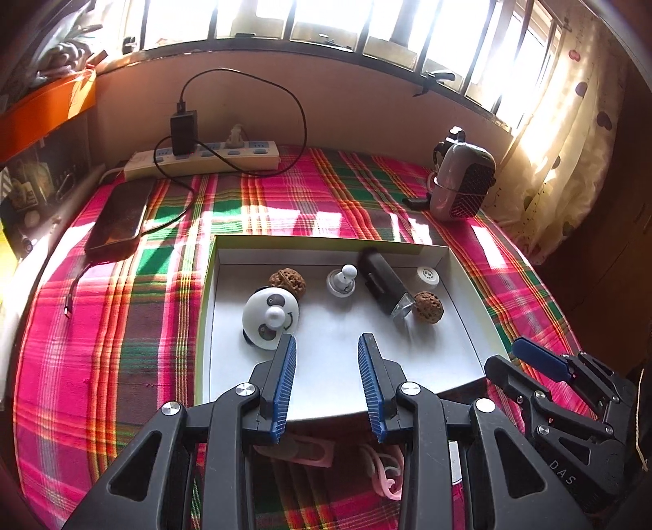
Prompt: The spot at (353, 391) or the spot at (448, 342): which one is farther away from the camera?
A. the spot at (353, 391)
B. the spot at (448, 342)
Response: B. the spot at (448, 342)

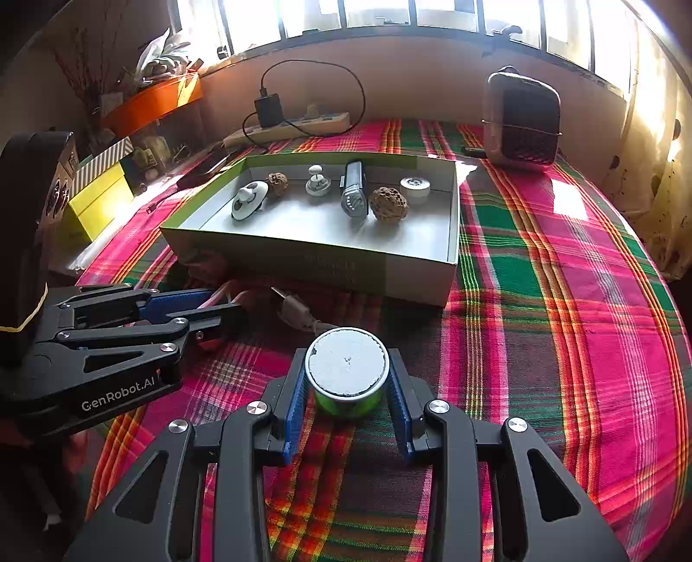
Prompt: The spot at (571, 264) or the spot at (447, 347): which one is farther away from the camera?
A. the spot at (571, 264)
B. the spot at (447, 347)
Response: A. the spot at (571, 264)

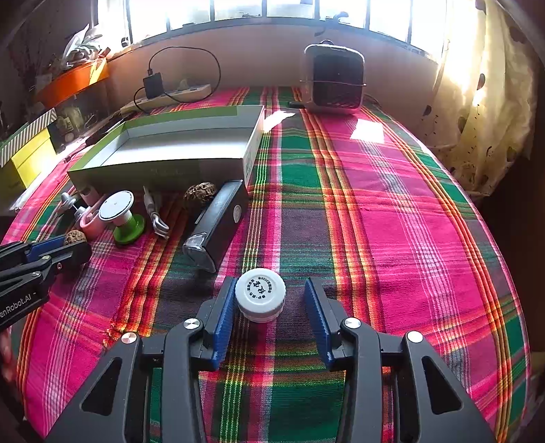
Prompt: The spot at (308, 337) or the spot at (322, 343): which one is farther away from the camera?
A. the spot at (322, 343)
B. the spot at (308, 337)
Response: B. the spot at (308, 337)

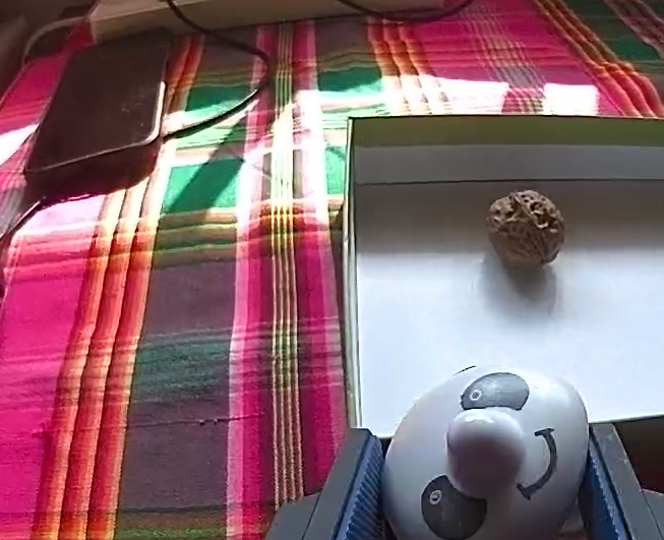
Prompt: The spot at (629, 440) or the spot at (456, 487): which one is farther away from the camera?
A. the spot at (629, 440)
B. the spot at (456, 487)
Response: A. the spot at (629, 440)

